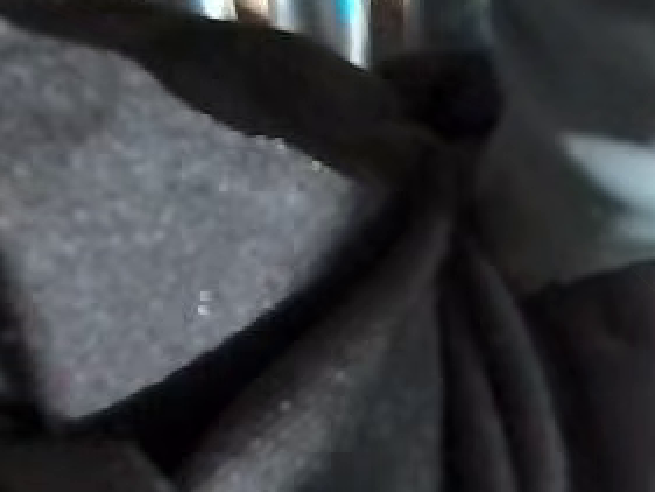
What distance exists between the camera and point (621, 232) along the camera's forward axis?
0.08m

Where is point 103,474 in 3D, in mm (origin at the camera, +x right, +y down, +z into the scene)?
(-19, 20, 62)

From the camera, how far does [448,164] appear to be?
0.275 ft

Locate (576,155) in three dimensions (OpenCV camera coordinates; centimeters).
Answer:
(2.4, -0.9, 7.1)

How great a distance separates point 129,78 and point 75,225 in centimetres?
1.5

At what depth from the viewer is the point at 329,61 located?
0.09 meters

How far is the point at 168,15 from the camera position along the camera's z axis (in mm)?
79

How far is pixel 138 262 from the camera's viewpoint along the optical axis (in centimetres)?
6.6

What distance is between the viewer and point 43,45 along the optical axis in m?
0.07

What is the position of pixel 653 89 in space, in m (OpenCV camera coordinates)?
(0.027, -0.013, 0.062)

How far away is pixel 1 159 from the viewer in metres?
0.06

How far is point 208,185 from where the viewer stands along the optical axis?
6.9 cm

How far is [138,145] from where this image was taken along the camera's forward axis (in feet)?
0.22

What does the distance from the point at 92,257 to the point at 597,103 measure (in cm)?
4.7
